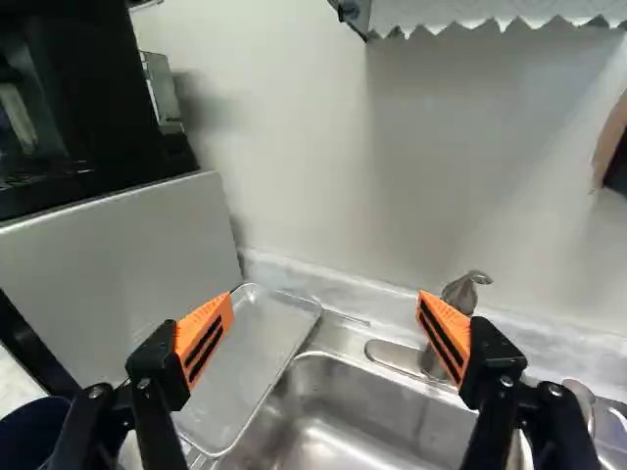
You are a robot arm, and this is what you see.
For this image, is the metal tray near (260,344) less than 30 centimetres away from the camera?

no

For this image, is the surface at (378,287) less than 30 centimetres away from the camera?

no

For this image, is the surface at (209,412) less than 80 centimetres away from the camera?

yes

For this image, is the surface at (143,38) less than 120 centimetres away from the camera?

yes

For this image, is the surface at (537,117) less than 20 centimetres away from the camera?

no

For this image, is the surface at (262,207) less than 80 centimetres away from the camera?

yes

